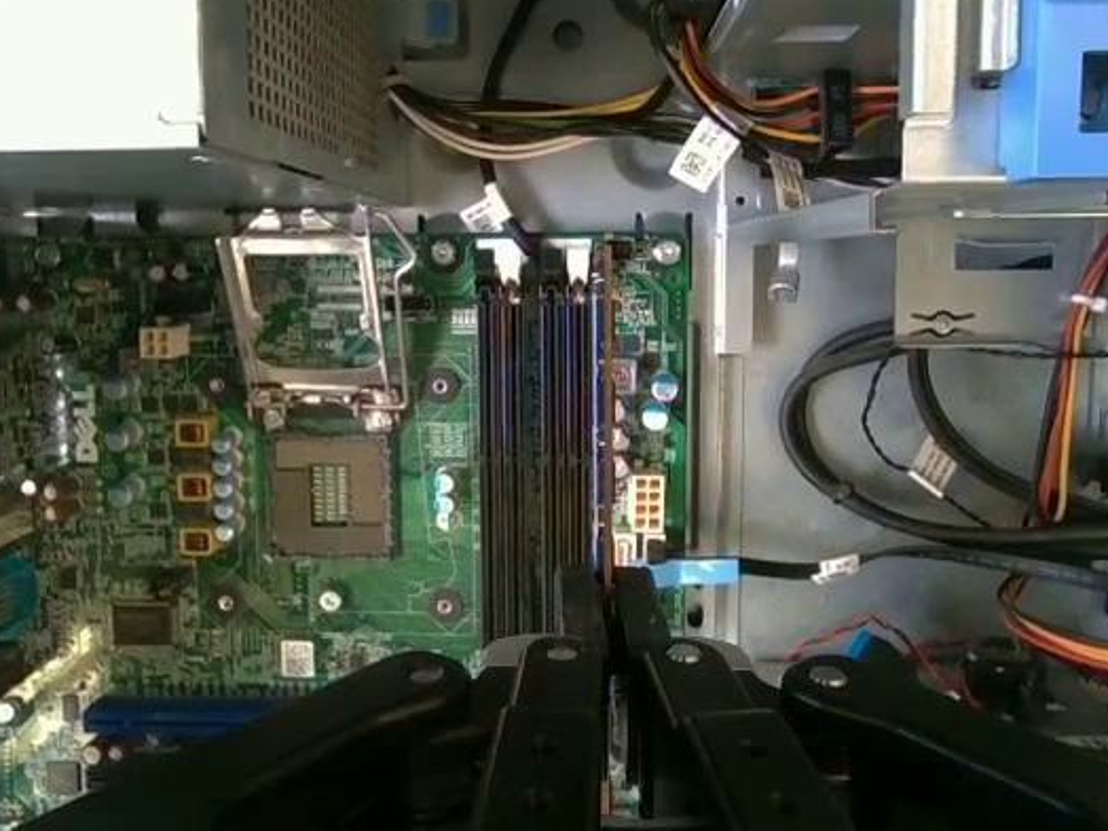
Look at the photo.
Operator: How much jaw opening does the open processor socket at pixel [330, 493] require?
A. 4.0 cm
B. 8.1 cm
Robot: A.
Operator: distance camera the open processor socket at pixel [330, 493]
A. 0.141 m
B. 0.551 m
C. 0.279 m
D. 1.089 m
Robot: C.
